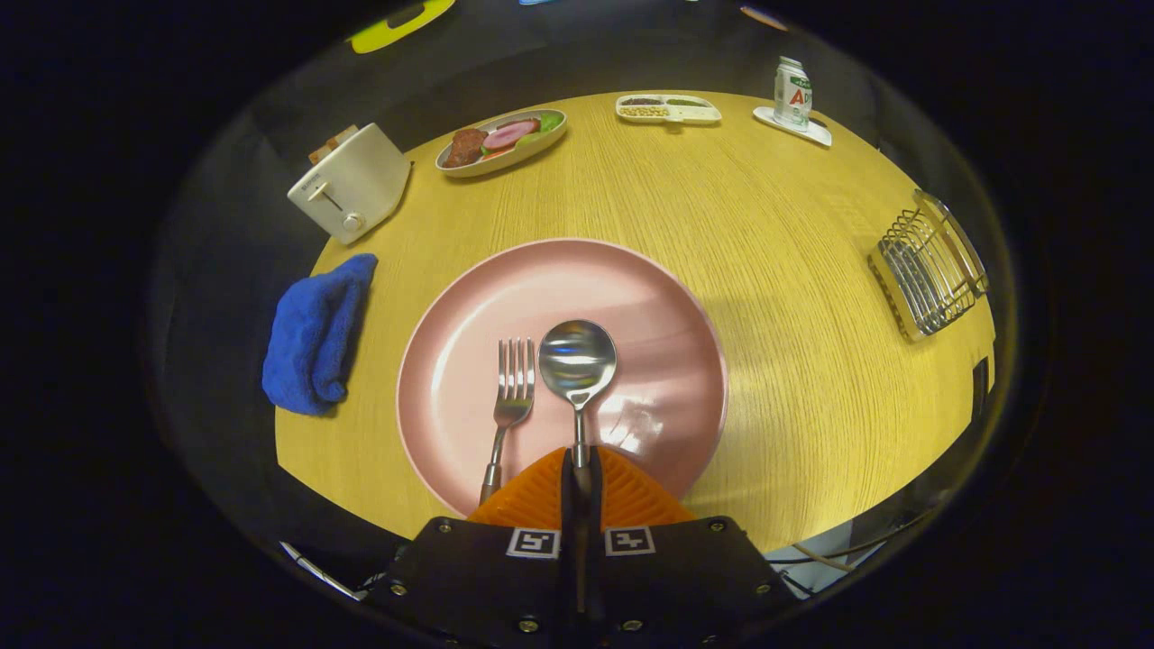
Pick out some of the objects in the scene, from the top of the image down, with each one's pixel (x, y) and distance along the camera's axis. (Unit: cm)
1. oval food plate: [517, 153]; 27.8 cm
2. silver fork: [516, 375]; 18.8 cm
3. pink plate: [664, 406]; 16.0 cm

